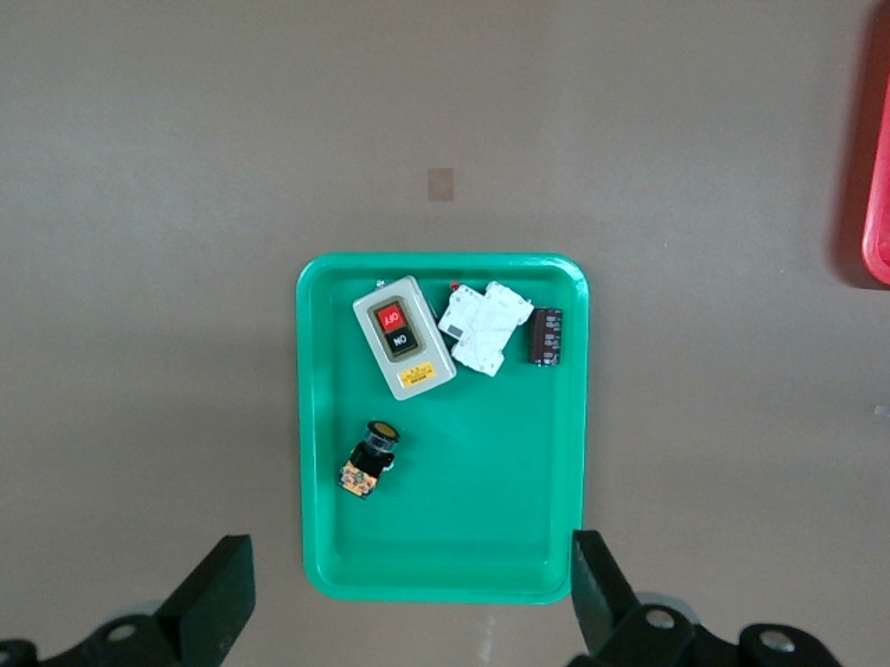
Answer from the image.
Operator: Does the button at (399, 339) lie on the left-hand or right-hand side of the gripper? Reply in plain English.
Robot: The lateral correction needed for the button at (399, 339) is to the left.
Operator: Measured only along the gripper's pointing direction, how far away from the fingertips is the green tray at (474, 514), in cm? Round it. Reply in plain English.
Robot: The fingertips would come level with the green tray at (474, 514) after a forward move of 36 cm.
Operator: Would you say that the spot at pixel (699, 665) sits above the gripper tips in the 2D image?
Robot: No.
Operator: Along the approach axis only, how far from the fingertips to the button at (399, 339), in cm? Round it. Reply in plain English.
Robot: In the gripper's forward direction, the gap from the tips to the button at (399, 339) measures 30 cm.
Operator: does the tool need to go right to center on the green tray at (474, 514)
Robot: yes
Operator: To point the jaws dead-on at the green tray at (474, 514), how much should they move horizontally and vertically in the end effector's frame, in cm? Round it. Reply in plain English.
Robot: The alignment correction needed for the green tray at (474, 514) in the gripper's own frame is 3 cm right and 14 cm down.
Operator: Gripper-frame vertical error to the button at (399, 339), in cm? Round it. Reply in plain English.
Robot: The gripper's vertical error to the button at (399, 339), expressed in its own frame, is 4 cm up.
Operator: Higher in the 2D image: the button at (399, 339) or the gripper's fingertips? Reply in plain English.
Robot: In the 2D image, the button at (399, 339) appears higher than the gripper's fingertips.
